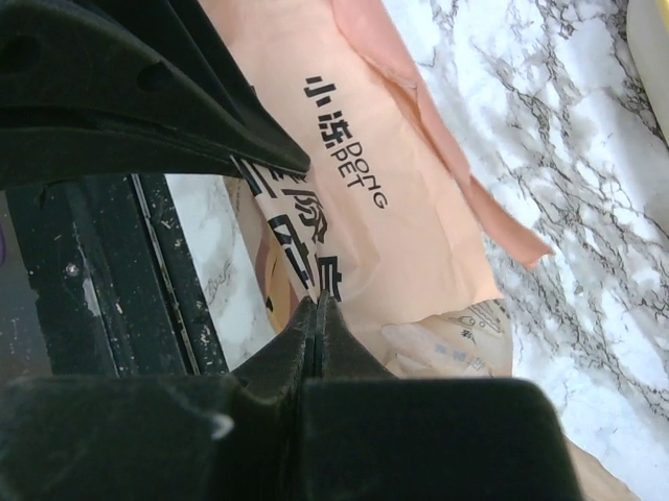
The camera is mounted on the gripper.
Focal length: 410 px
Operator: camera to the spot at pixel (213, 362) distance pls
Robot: 0.356 m.
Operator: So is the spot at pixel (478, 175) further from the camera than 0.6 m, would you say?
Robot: No.
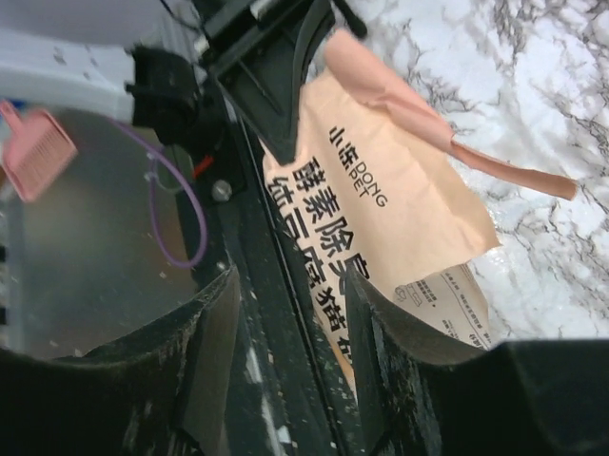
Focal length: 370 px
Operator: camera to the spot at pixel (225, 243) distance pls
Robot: 0.479 m.
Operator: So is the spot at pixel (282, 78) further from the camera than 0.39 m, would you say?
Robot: No.
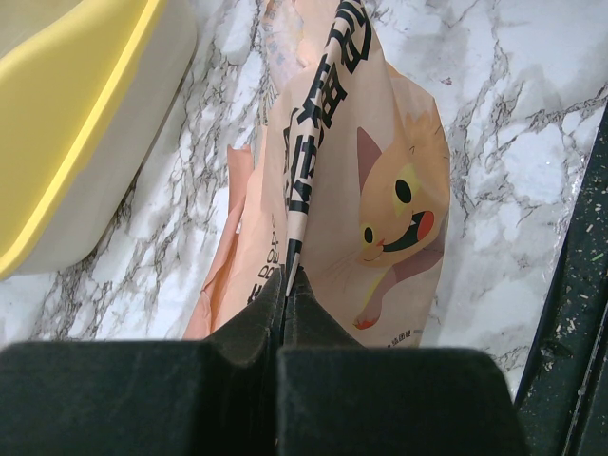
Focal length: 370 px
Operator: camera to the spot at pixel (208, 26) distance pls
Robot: 0.397 m.
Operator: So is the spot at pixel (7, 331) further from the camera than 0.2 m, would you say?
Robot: Yes.
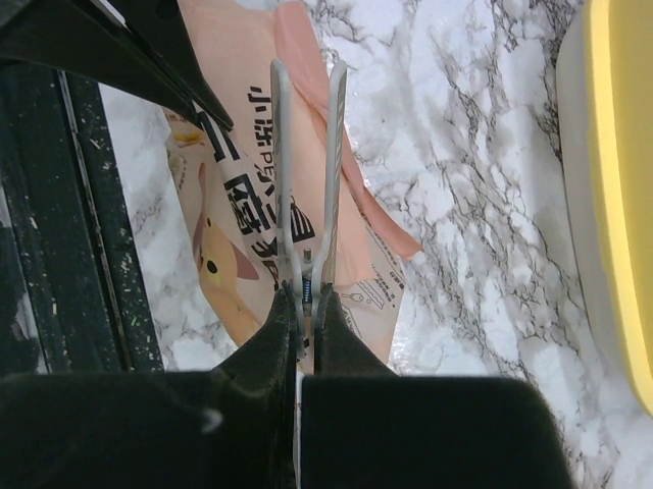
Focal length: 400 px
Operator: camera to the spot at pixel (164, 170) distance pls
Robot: 0.340 m.
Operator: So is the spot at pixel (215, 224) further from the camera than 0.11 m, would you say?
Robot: Yes.
